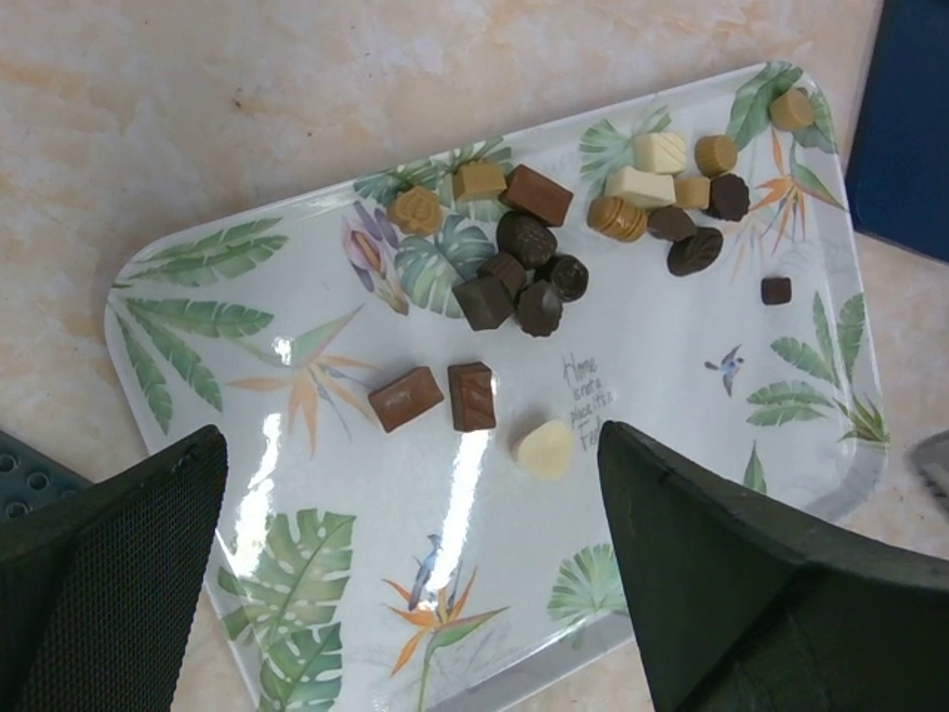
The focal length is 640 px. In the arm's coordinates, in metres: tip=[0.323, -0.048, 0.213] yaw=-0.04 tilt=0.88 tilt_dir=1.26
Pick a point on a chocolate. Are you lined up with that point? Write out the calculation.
Chocolate: at (408, 396)
Spot straight below the gripper: (298, 382)
Offset right in the picture ≈ 0.053 m
Offset up in the picture ≈ -0.007 m
Picture right, in the arm's axes = (cos(yaw), sin(yaw)) = (cos(-0.04), sin(-0.04)) = (0.999, -0.040)
Picture up, in the arm's axes = (-sin(yaw), cos(yaw)) = (0.040, 0.999)
Move = offset right × picture right + offset up × picture up = 0.053 × (0.999, -0.040) + (-0.007) × (0.040, 0.999) = (0.053, -0.009) m
Goal = tip + move = (0.323, -0.048) + (0.053, -0.009) = (0.376, -0.057) m
Length of the move = √(0.053² + (-0.009)²) = 0.054 m
Lined up (within 0.02 m)? 0.054 ≥ 0.02, so no
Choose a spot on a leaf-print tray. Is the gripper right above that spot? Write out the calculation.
Leaf-print tray: at (417, 592)
Spot straight below the gripper: (298, 382)
Offset right in the picture ≈ 0.067 m
Offset up in the picture ≈ -0.119 m
Picture right, in the arm's axes = (cos(yaw), sin(yaw)) = (cos(-0.04), sin(-0.04)) = (0.999, -0.040)
Picture up, in the arm's axes = (-sin(yaw), cos(yaw)) = (0.040, 0.999)
Move = offset right × picture right + offset up × picture up = 0.067 × (0.999, -0.040) + (-0.119) × (0.040, 0.999) = (0.062, -0.122) m
Goal = tip + move = (0.323, -0.048) + (0.062, -0.122) = (0.385, -0.170) m
Length of the move = √(0.062² + (-0.122)²) = 0.137 m
Lined up (within 0.02 m)? 0.137 ≥ 0.02, so no
